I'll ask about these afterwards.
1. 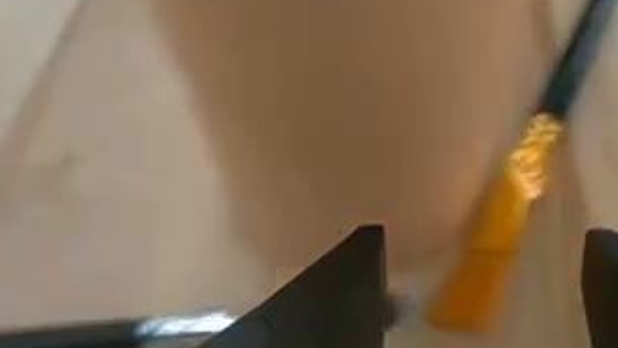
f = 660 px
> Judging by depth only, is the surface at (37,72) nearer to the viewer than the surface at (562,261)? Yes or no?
no
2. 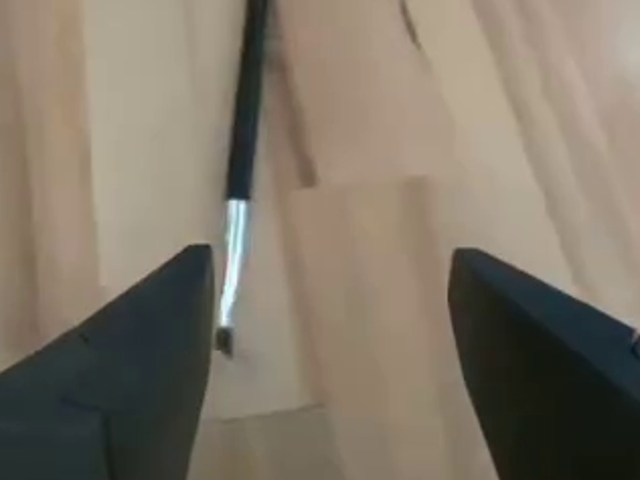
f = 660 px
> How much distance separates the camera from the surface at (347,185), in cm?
16.3
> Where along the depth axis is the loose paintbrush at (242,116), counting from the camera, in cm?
16.1
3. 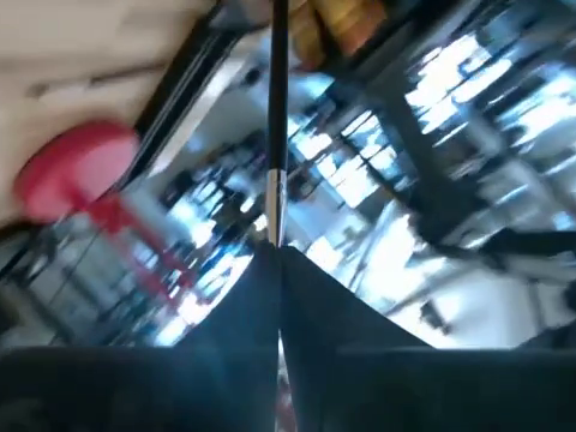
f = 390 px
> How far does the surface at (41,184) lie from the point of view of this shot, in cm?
36.4
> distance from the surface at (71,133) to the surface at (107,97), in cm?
5.1
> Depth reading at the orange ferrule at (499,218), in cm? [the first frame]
13.8
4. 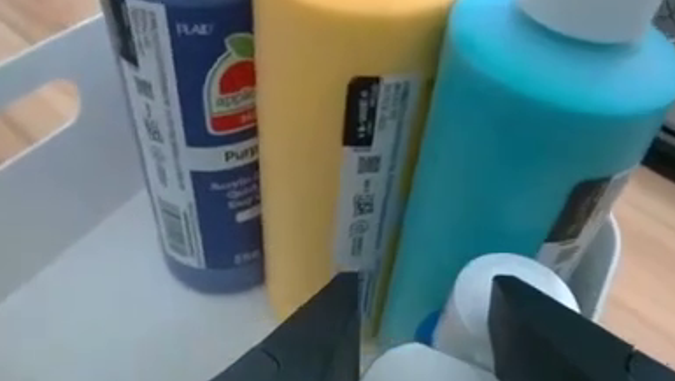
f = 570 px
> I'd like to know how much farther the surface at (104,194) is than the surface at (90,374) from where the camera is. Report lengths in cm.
4.6
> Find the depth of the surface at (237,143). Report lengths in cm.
17.3
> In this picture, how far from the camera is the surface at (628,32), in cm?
9.8
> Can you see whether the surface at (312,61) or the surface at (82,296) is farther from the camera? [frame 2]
surface at (312,61)
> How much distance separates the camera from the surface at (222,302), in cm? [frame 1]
13.5
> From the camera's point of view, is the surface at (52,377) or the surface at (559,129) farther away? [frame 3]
surface at (559,129)
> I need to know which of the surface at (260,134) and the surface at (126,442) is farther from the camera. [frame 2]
surface at (260,134)
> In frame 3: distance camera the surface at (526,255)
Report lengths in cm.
38.0
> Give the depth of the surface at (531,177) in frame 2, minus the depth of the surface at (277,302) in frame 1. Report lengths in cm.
9.6
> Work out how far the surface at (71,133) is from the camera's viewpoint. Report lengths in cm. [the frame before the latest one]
36.4
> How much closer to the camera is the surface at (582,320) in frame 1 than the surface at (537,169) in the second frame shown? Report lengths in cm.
5.3
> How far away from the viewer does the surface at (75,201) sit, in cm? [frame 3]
42.5
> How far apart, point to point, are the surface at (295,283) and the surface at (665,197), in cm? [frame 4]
21.9
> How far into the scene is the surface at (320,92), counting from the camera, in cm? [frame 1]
9.6
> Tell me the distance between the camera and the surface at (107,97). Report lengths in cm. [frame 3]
37.1
